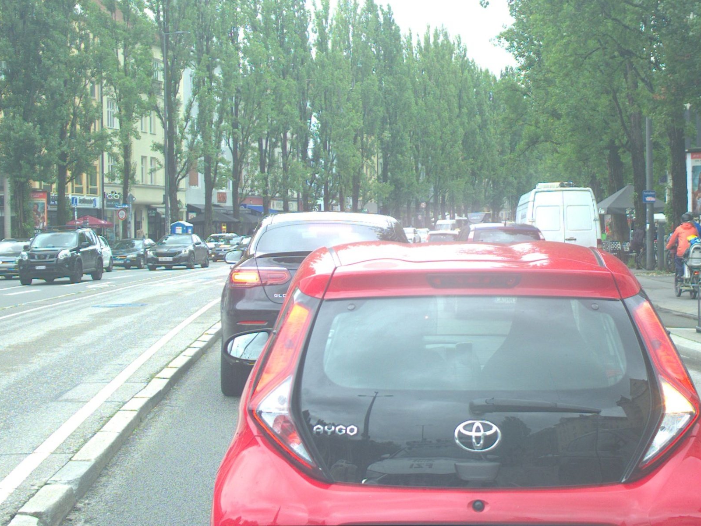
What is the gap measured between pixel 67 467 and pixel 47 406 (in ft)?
10.6

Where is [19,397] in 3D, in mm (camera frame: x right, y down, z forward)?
(-2708, 1096, 12339)

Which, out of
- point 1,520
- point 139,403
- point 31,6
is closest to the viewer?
point 1,520

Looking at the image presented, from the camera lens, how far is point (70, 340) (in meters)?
18.4

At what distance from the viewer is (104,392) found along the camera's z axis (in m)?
12.8

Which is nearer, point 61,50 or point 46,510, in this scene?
point 46,510

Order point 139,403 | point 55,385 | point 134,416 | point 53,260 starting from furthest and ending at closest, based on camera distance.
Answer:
point 53,260 → point 55,385 → point 139,403 → point 134,416

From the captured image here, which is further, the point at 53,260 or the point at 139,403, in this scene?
the point at 53,260

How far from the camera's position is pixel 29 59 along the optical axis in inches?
2927

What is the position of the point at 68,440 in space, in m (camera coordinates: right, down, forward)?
(-1.86, 1.17, 9.94)

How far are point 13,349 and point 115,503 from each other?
362 inches

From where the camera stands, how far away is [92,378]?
45.8 feet

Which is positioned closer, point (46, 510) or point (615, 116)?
point (46, 510)

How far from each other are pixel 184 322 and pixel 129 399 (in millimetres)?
9685

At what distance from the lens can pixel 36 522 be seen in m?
7.30

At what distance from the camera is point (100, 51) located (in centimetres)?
7947

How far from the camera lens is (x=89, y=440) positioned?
391 inches

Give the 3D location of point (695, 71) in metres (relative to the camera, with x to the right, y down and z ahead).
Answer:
(7.44, -4.11, 32.33)

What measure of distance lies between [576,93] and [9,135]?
3442 centimetres

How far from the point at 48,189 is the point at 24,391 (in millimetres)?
66682

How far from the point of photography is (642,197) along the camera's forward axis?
56.9m

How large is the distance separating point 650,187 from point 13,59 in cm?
3424

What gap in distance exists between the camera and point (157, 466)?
9.38m
